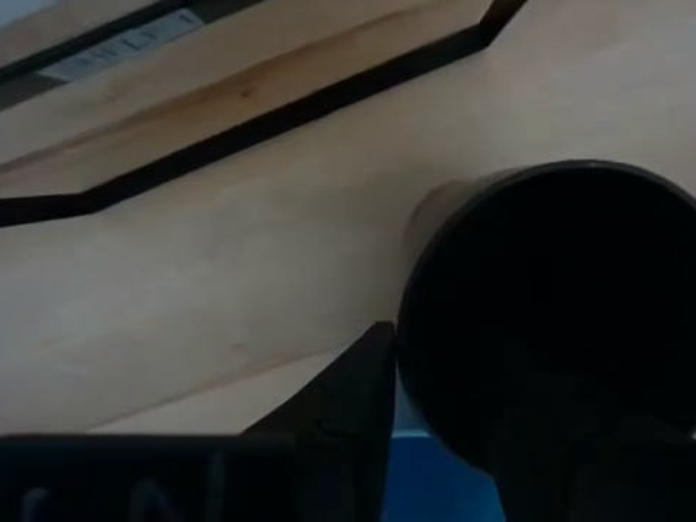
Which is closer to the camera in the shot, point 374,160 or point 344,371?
point 344,371

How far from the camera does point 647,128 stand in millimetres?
205

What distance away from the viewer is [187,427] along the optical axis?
257mm

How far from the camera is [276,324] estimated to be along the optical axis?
9.46 inches

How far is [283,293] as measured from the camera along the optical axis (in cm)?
23.7

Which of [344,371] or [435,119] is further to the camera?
[435,119]

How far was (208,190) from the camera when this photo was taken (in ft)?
0.750

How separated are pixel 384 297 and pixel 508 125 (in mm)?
100

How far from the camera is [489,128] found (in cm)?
21.1

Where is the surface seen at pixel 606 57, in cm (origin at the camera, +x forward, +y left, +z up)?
(20.0, -11.6, 9.1)

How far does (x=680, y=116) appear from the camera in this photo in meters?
0.202

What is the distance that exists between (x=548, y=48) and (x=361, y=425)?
203 millimetres

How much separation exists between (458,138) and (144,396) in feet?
0.680

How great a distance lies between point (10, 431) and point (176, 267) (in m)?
0.134

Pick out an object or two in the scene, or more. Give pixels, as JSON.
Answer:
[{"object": "tall black cup", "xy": [572, 311]}]

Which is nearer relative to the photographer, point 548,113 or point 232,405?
point 548,113

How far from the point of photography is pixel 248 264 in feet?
0.770

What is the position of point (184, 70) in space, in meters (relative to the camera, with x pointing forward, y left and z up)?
(0.217, 0.072, 0.085)
